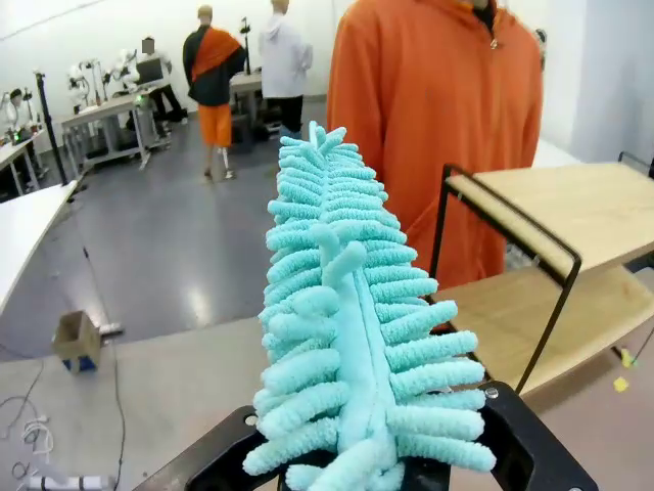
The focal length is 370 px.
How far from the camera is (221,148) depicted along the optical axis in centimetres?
358.9

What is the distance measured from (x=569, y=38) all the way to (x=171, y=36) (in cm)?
522.2

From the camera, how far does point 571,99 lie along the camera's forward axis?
152.1cm

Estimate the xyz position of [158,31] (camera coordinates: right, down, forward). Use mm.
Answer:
(-2599, -3435, 4252)

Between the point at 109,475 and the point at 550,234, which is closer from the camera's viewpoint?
the point at 550,234

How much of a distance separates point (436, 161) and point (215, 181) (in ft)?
10.51

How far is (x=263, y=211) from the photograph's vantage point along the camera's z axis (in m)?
2.90

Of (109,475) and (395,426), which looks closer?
(395,426)

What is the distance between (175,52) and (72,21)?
185.4cm

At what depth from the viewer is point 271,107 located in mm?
4567

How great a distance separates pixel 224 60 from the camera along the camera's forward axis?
9.554ft

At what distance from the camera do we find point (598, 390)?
0.52m

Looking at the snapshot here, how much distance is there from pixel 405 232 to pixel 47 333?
2324 millimetres

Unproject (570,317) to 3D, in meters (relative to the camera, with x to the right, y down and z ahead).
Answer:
(0.342, 0.078, 0.456)

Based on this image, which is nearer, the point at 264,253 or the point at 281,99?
the point at 264,253

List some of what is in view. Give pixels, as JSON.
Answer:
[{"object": "fluffy teal duster", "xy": [341, 338]}]

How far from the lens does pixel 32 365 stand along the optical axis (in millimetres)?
1601

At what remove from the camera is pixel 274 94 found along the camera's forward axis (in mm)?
3001
